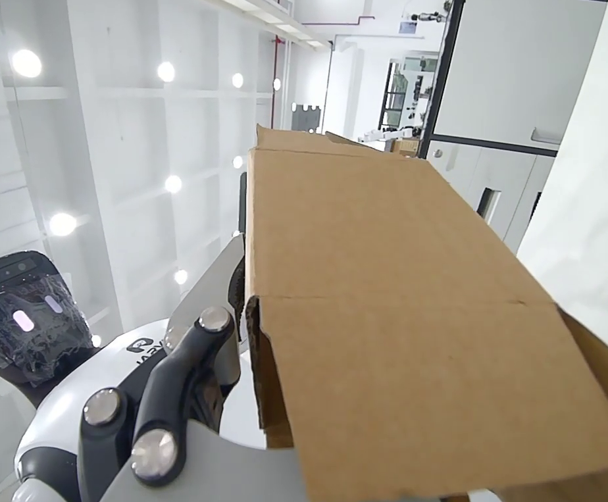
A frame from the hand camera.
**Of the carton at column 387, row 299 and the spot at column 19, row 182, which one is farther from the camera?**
Looks like the spot at column 19, row 182.

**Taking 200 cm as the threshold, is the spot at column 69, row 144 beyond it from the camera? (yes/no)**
yes

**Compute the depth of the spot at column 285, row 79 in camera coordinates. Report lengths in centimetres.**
Close to 666.1 cm.

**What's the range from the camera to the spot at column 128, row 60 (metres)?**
The camera is 3.731 m from the spot at column 128, row 60.

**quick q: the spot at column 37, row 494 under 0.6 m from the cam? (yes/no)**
yes

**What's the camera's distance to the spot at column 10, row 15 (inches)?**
Roughly 110.2 in from the viewpoint.

